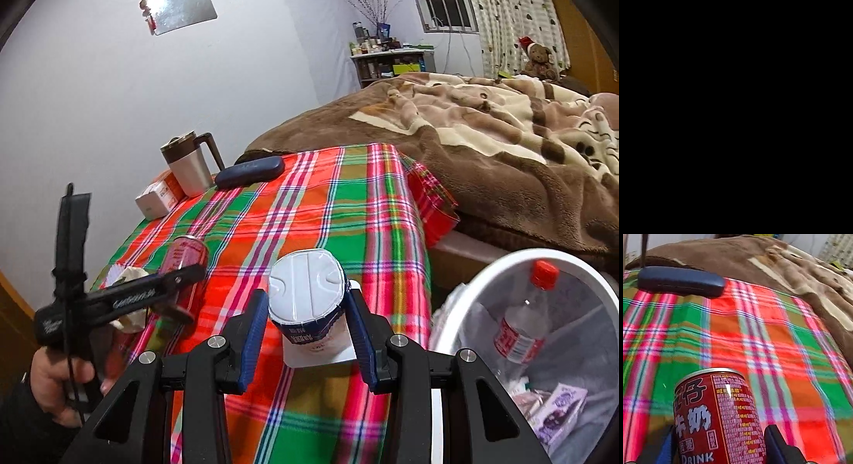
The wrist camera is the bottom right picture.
**Question:** From the camera's point of view, how much farther is the surface at 753,305 than the surface at 642,326?
A: 11 centimeters B: 6 centimeters C: 8 centimeters
**Answer:** A

**Question:** From the camera's point of view, how much farther is the surface at 815,417 than the red milk can at pixel 724,447?
A: 3 centimeters B: 7 centimeters C: 4 centimeters D: 10 centimeters
**Answer:** D

**Question:** From the camera's point of view, how much farther is the surface at 667,245 than the surface at 789,391?
A: 143 centimeters B: 48 centimeters C: 83 centimeters D: 28 centimeters
**Answer:** D

**Question:** If you stretched a string from the red milk can at pixel 724,447 straight to the surface at 789,391, how long would it be?
A: 23 centimeters B: 14 centimeters
**Answer:** B

**Question:** What distance separates the surface at 664,255 from the camera?
A: 44 centimeters B: 11 centimeters C: 22 centimeters D: 5 centimeters
**Answer:** A

**Question:** How far is the surface at 642,326 located from the surface at 664,255?
A: 296 centimeters B: 140 centimeters C: 67 centimeters D: 32 centimeters
**Answer:** D

**Question:** Say whether the surface at 677,245 is located less than 30 centimeters from the camera that shot this.
A: No B: Yes
**Answer:** A

